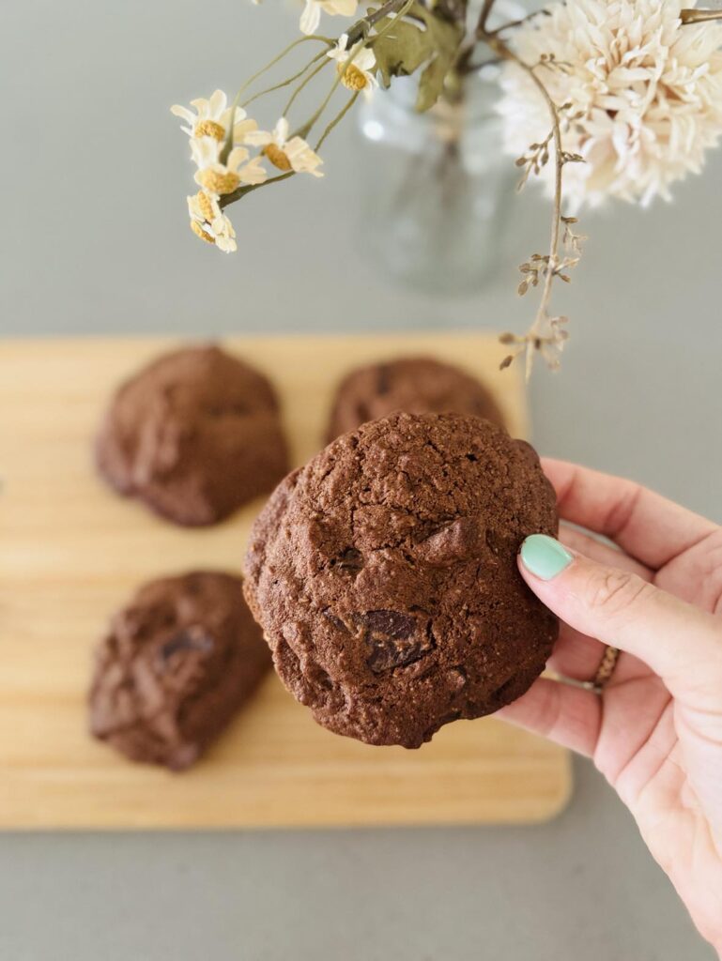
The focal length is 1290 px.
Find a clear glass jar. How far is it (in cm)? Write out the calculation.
Pixel: (435, 186)
Edges: (411, 78), (438, 293)
Span in pixels = √((438 − 411)² + (293 − 78)²) = 217 px
Actual span ≈ 9.4 cm
Depth = focal length × actual span ÷ span in pixels = 1290 × 9.4 ÷ 217 = 55.9 cm
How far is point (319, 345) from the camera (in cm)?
55.9
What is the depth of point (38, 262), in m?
0.616
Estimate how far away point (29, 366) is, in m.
0.556
